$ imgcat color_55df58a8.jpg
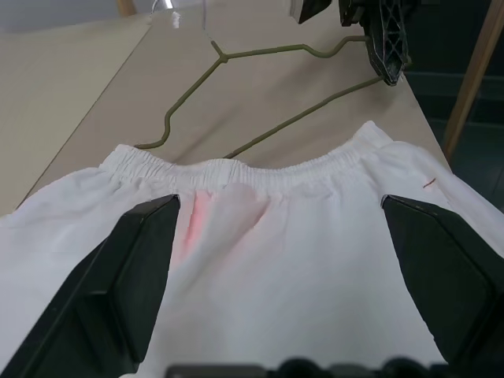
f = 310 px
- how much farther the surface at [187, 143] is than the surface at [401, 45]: 54 mm
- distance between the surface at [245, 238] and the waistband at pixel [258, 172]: 65 mm
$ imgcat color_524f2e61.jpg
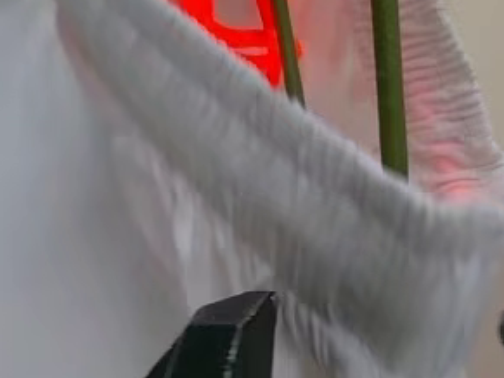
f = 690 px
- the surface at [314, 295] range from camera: 101 mm
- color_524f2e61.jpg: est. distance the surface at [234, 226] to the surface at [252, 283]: 10 mm
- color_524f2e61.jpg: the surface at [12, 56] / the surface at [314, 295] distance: 191 mm
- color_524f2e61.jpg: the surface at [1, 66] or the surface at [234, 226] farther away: The surface at [1, 66]
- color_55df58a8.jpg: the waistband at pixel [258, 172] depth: 249 mm
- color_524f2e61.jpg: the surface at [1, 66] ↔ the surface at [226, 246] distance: 164 mm
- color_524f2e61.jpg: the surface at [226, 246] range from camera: 121 mm
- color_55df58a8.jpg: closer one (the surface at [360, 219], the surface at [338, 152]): The surface at [360, 219]
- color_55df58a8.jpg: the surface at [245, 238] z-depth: 204 mm
